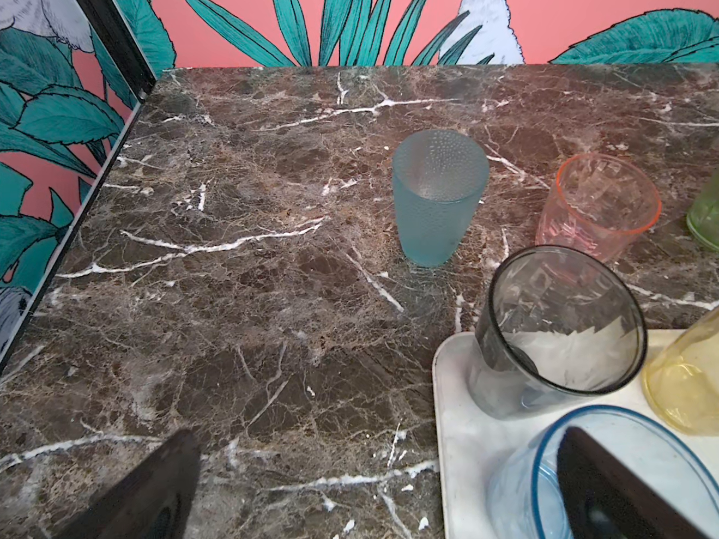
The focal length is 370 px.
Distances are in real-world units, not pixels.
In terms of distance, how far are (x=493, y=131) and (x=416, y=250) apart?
0.740 ft

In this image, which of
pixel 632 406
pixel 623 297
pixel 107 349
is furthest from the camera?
pixel 107 349

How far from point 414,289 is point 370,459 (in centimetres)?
14.7

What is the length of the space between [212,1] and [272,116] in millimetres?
172

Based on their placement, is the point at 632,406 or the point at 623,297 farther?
the point at 632,406

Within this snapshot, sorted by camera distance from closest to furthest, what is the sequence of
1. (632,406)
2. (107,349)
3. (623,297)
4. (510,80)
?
(623,297)
(632,406)
(107,349)
(510,80)

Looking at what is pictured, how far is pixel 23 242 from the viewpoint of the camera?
1.420 feet

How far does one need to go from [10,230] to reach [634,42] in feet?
2.784

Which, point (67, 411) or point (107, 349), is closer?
point (67, 411)

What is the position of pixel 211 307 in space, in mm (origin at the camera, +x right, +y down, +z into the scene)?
(-146, 33, 377)

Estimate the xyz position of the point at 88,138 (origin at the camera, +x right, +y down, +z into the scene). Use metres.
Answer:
(-0.378, -0.172, 0.516)

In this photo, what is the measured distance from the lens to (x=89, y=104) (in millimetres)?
512

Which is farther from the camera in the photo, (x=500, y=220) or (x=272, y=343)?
(x=500, y=220)

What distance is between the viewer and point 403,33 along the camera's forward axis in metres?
0.519

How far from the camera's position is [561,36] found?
511mm

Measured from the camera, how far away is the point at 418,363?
1.109 ft

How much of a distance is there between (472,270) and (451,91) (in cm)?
27.7

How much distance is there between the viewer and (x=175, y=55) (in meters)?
0.568

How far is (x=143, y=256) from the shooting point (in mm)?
410

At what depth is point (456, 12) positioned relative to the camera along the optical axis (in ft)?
1.618

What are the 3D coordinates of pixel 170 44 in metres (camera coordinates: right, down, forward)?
(-0.290, -0.325, 0.553)

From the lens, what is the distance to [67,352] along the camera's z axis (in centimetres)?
36.4

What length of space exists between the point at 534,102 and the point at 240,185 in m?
0.413
